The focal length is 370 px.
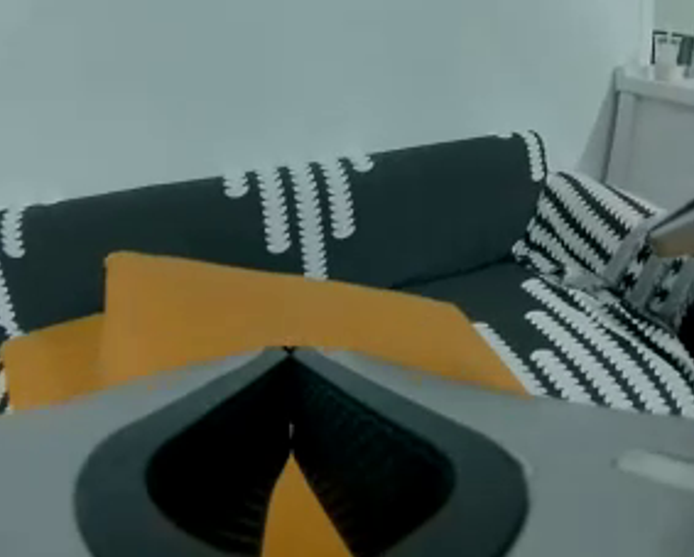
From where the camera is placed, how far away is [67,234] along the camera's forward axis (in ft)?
1.944

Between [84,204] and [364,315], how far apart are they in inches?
22.67

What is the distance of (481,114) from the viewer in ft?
2.652

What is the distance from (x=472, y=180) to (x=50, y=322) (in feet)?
3.123

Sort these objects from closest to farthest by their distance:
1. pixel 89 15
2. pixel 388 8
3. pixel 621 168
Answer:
1. pixel 89 15
2. pixel 388 8
3. pixel 621 168

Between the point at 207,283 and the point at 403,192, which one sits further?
the point at 403,192

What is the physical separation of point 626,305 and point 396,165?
1.838ft

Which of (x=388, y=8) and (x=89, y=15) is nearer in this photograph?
(x=89, y=15)

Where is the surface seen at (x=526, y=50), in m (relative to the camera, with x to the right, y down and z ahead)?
(0.459, -0.530, 0.757)

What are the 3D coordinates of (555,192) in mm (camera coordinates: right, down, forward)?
(511, -186, 839)

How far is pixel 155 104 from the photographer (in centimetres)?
57.5

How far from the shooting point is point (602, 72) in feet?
2.858

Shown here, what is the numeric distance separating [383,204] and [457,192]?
0.589ft

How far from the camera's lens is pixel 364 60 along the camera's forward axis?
2.146 feet

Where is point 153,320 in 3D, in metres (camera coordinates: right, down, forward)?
(-0.176, 0.045, 0.322)

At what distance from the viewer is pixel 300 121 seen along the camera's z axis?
26.87 inches

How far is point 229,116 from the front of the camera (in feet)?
2.075

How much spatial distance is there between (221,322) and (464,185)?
644 millimetres

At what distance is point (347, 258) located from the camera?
768 millimetres

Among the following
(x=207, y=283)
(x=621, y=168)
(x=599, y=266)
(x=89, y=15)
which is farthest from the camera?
(x=621, y=168)

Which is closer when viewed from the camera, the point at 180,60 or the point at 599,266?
the point at 180,60

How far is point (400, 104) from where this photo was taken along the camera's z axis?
73.1cm

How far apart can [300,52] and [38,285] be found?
2.298 ft
